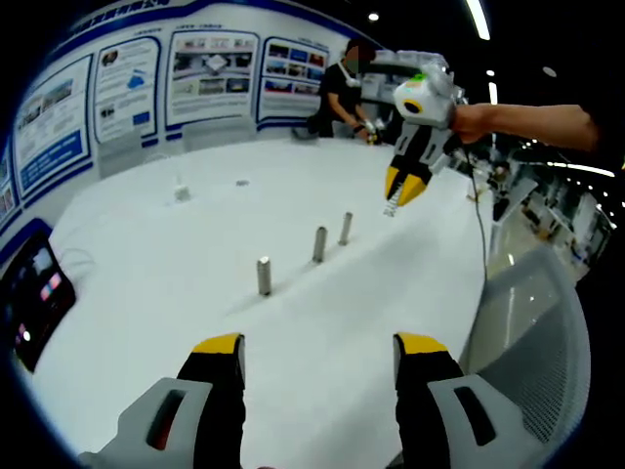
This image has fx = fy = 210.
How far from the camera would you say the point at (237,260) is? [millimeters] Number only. 293
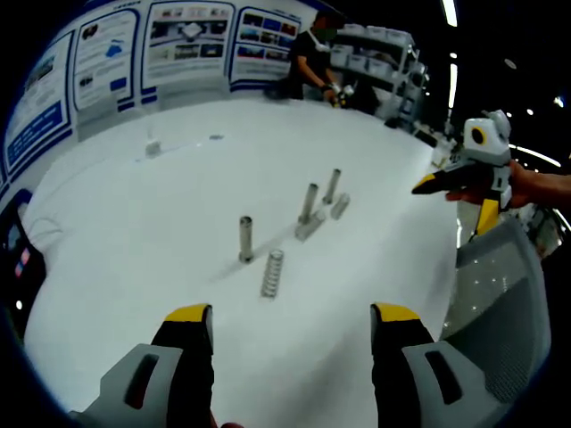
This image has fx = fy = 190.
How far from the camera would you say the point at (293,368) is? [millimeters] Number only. 124
